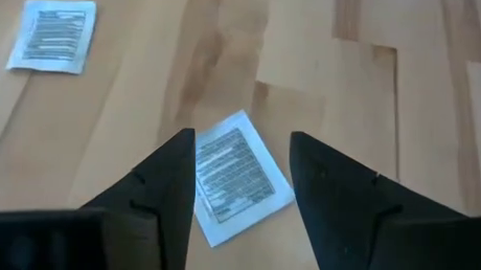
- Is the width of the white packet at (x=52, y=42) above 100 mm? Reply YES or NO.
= NO
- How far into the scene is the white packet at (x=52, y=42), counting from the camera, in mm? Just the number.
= 228
